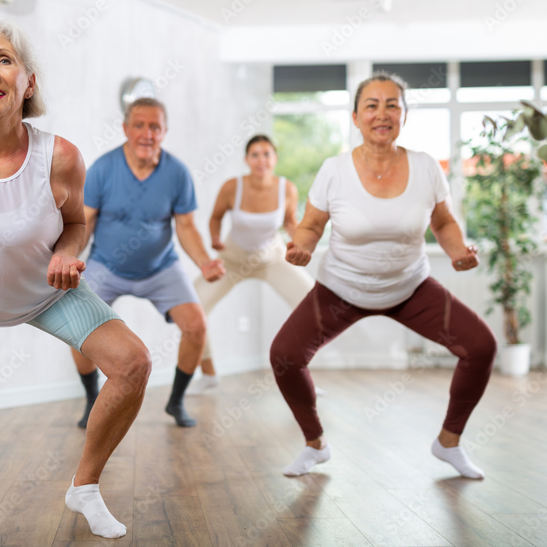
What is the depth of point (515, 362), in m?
4.97
